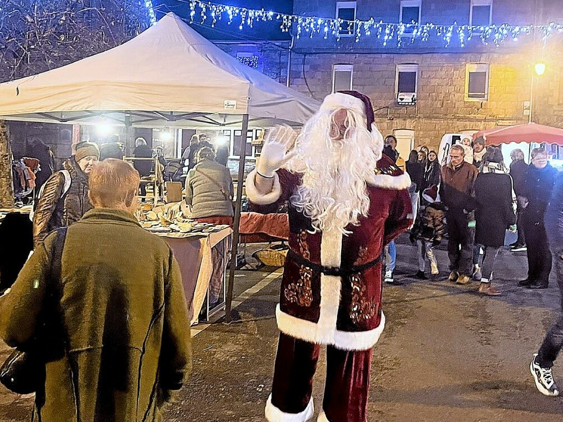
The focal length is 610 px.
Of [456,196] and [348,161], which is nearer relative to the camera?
[348,161]

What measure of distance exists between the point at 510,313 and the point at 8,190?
995 cm

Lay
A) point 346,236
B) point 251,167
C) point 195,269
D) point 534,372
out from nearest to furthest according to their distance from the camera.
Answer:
point 346,236
point 534,372
point 195,269
point 251,167

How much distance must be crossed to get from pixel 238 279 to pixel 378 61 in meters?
16.2

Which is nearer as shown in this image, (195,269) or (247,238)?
(195,269)

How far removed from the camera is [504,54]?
2211cm

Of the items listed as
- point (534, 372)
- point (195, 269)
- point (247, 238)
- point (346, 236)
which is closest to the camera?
point (346, 236)

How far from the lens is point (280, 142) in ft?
11.1

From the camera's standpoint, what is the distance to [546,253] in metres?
8.88

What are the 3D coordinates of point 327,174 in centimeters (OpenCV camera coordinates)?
(26, -21, 338)

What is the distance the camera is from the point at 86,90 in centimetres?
623

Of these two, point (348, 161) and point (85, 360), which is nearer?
point (85, 360)

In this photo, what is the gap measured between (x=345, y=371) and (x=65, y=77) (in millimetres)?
4756

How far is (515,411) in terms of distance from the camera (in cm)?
452

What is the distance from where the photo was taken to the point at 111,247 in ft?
7.94

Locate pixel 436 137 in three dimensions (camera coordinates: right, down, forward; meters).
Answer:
(5.83, -2.78, 22.80)

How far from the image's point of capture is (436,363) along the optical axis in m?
5.55

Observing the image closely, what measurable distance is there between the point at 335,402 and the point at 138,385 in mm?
1226

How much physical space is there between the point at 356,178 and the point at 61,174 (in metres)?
3.44

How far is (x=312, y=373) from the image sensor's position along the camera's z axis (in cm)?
344

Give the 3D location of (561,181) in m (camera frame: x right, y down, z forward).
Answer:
(2.05, -0.22, 4.45)

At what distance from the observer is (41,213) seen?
18.9 ft

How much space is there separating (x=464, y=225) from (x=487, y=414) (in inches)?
182
